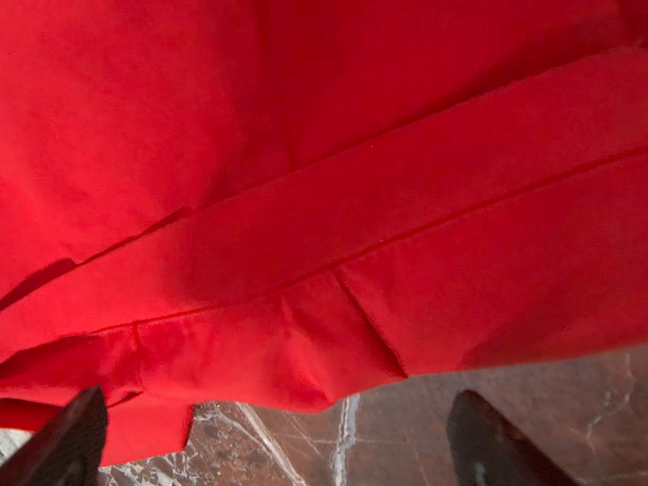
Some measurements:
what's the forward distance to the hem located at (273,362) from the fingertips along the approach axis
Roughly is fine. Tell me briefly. Approx. 0.01 m.
